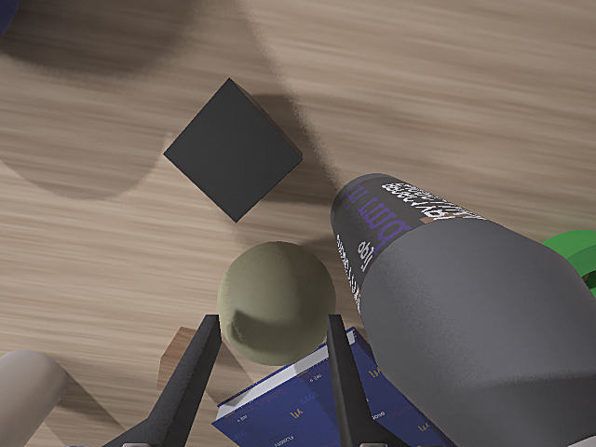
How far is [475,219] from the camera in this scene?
2.76 inches

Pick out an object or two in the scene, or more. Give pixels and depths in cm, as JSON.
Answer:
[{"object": "ball", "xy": [276, 303], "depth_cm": 11.4}, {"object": "bottle", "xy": [469, 318], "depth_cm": 4.9}, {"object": "block", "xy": [234, 151], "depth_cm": 10.9}]

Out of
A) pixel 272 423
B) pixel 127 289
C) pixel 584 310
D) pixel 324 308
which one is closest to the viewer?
pixel 584 310

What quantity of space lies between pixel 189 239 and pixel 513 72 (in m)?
0.213

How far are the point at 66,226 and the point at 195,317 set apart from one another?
10.5 centimetres

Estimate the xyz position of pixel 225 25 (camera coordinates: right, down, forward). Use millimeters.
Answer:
(-37, -102, 131)

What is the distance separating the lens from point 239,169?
0.112 m

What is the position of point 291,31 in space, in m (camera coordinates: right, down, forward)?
(-0.003, -0.100, 0.131)

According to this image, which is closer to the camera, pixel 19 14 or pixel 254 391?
pixel 19 14

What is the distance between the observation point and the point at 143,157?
6.04 inches

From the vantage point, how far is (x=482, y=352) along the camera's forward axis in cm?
4.5

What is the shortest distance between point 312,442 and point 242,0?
1.023 feet

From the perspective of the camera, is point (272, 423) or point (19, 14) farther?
point (272, 423)

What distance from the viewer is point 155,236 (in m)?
0.170

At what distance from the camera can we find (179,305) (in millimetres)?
188

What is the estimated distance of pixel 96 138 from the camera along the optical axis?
15.0 centimetres

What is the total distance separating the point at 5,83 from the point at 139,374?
0.717 ft

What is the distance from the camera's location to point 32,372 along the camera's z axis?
0.630 feet
